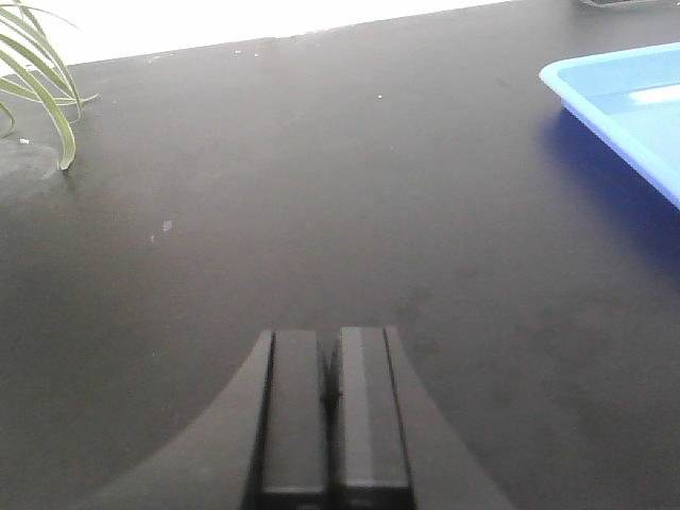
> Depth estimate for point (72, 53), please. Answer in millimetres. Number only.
803
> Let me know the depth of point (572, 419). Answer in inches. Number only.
9.0
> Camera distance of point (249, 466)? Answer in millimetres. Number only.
70
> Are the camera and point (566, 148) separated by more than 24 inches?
No.
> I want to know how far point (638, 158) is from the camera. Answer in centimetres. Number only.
34.0
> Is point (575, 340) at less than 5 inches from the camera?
No.
